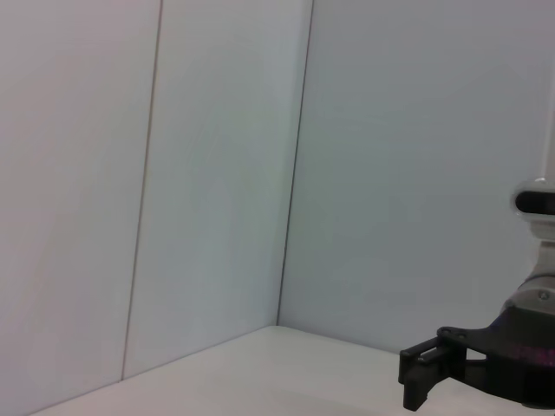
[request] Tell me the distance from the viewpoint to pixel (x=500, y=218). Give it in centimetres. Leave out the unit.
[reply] 76.1
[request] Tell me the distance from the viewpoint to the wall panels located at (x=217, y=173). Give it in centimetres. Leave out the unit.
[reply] 69.2
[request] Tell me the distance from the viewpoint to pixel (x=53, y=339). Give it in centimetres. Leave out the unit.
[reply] 49.2
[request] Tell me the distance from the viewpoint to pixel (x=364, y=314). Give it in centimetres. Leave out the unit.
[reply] 84.8
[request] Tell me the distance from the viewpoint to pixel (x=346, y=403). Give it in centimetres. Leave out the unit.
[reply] 60.1
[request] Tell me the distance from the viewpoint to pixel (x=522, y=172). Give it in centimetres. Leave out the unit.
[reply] 74.9
